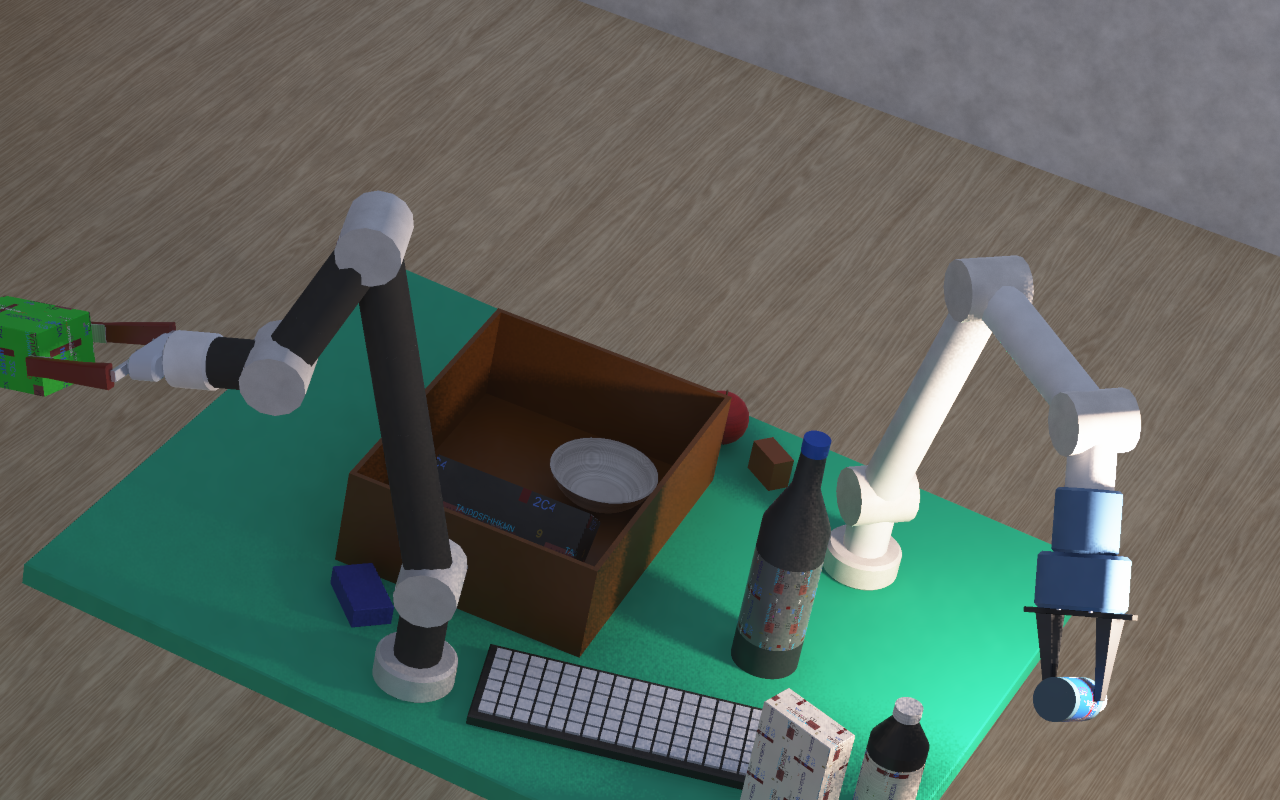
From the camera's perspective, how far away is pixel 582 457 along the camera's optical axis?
15.211ft

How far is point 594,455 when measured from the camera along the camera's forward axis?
4.641 m

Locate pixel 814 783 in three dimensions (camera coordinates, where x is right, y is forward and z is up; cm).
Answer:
(17.8, 406.9, -39.1)

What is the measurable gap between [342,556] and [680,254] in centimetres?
248.2

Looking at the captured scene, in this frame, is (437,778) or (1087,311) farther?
(1087,311)

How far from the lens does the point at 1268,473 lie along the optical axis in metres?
6.601

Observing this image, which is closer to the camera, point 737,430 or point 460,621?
point 460,621

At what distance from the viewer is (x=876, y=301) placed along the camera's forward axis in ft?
22.398

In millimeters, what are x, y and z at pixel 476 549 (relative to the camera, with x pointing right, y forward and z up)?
(-178, 4350, -163)

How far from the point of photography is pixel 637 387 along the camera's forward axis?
4.656 meters

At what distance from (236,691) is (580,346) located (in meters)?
1.238

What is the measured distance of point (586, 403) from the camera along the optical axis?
469.5cm

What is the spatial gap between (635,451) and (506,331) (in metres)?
0.214

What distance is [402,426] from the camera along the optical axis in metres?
4.077

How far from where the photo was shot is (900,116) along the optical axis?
735.6 cm

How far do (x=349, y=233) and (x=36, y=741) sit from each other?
1787mm

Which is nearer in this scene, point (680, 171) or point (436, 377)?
point (436, 377)
